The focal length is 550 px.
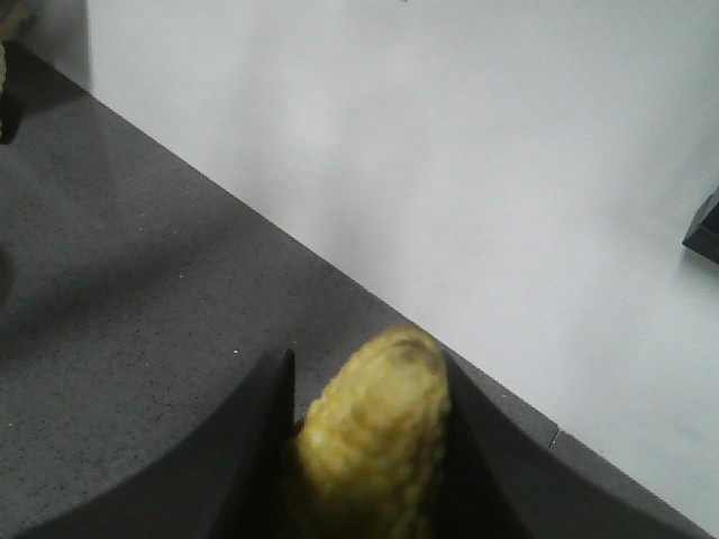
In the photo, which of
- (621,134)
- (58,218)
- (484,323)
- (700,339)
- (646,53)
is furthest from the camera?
(58,218)

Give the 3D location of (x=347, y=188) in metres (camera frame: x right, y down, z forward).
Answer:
(-0.017, -0.076, 0.657)

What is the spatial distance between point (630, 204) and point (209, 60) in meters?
0.51

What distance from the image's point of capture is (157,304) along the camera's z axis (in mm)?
641

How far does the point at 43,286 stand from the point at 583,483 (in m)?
0.67

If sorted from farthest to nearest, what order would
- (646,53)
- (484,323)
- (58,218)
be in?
(58,218)
(484,323)
(646,53)

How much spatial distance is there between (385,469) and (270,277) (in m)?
0.64

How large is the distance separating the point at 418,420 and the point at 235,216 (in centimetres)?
71.0

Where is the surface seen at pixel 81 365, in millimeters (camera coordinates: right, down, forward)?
(-285, 114, 570)

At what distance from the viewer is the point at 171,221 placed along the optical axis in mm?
739

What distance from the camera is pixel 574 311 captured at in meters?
0.55

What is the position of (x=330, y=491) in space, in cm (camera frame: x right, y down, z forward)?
(-0.4, 2.9, 6.8)

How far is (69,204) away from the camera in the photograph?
28.43 inches

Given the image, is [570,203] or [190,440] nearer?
[190,440]

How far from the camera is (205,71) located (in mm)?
708

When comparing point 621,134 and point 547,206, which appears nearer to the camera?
point 621,134

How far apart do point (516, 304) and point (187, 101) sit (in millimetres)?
506

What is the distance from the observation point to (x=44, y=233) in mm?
681

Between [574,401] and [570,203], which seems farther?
[574,401]

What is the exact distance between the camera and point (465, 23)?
0.48 meters

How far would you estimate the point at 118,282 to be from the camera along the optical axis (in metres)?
0.65

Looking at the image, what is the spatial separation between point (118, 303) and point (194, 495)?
0.62 metres

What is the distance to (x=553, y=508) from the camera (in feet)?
0.22
